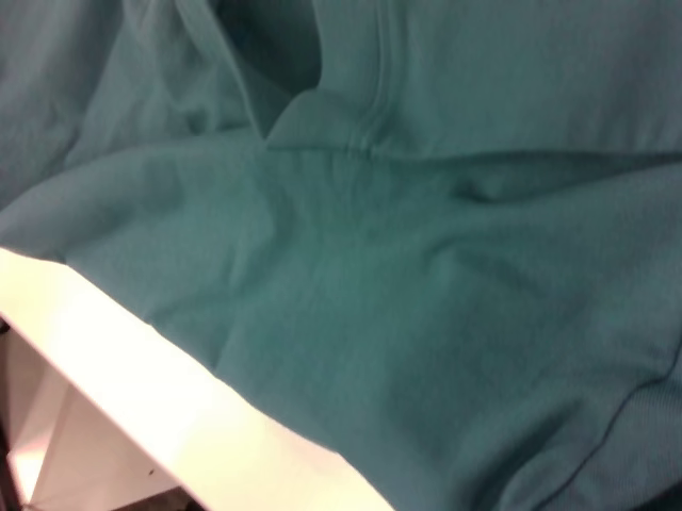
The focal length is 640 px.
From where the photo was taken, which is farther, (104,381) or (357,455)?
(104,381)

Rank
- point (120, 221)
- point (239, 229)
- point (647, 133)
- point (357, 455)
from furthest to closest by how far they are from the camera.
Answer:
point (120, 221) > point (239, 229) > point (357, 455) > point (647, 133)

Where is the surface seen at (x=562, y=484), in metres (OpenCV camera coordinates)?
(0.067, 0.070, 0.203)

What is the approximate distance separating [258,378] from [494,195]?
0.115 m

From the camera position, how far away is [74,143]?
34.3 cm

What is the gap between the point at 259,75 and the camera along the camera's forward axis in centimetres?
26.8

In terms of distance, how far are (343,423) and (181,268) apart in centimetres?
10.5

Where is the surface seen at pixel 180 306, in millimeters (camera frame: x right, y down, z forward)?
(-73, 21, 284)

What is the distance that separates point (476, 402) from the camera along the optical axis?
0.213 meters

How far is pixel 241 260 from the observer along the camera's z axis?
26.6 cm

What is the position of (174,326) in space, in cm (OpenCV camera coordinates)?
(-7.6, 3.0, 28.6)

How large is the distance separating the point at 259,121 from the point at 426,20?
7.9cm

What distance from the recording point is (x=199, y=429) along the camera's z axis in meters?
0.290

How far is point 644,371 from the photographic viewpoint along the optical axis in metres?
0.195

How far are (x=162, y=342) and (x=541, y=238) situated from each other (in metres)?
0.183

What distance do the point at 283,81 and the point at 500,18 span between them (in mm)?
94

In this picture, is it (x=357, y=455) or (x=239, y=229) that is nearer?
(x=357, y=455)

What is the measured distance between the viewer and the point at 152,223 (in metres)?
0.300

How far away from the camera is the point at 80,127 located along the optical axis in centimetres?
34.0

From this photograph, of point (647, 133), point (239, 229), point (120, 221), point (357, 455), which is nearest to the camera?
point (647, 133)

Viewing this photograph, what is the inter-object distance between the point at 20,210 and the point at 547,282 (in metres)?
0.294

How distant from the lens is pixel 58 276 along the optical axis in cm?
34.7

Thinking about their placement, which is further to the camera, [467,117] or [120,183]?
[120,183]
